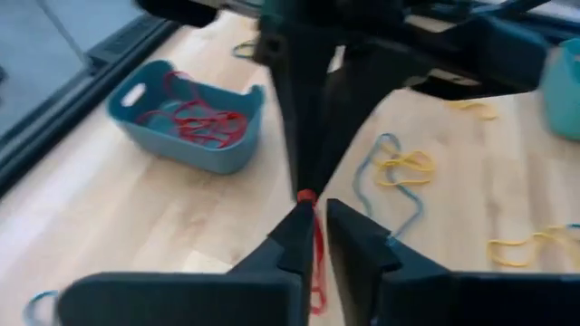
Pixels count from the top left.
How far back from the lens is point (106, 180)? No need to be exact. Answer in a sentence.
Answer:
It's about 0.32 m away.
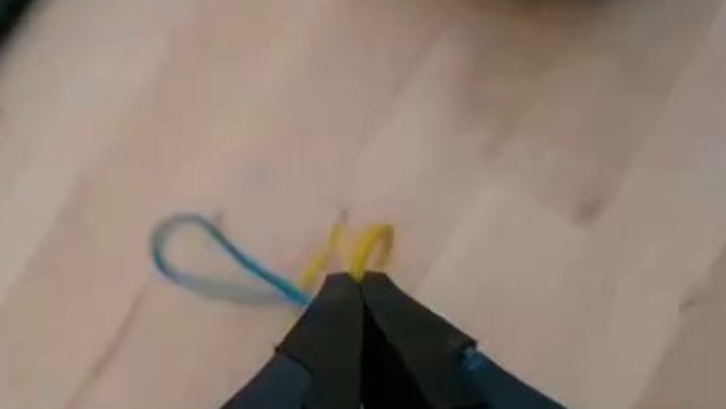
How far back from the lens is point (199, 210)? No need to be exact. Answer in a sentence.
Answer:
It's about 0.24 m away.
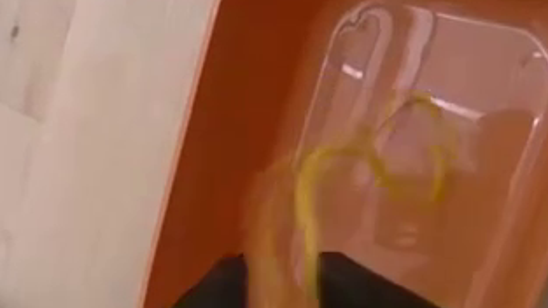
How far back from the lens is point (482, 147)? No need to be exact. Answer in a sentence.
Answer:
It's about 0.19 m away.
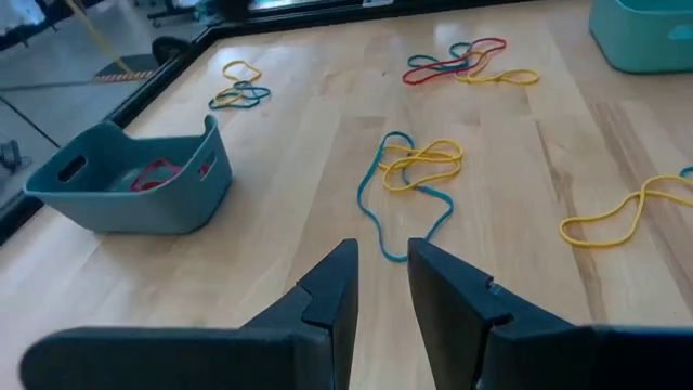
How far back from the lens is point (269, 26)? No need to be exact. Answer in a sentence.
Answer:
It's about 0.62 m away.
